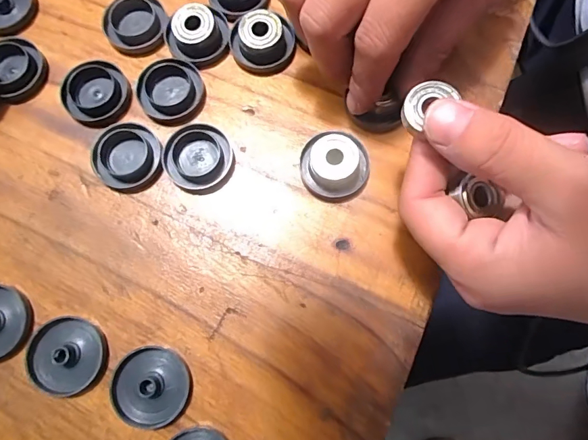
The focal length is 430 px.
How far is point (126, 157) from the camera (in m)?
0.204
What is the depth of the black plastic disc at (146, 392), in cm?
18.4
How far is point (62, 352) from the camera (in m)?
0.183
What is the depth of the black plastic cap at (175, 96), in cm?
21.4
